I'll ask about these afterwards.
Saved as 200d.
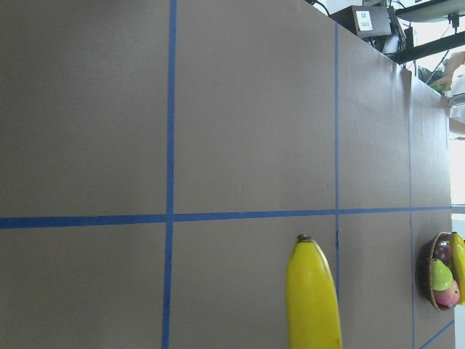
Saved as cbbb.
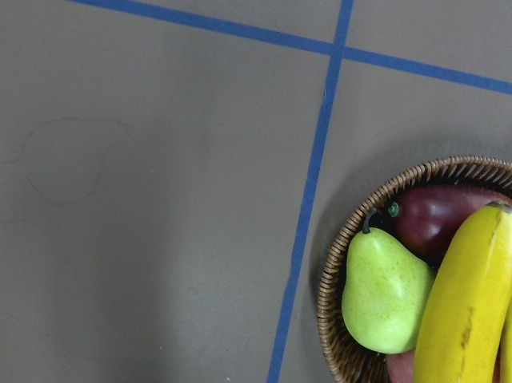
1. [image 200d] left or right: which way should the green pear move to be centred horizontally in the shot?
Left
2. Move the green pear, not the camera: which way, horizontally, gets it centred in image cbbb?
Left
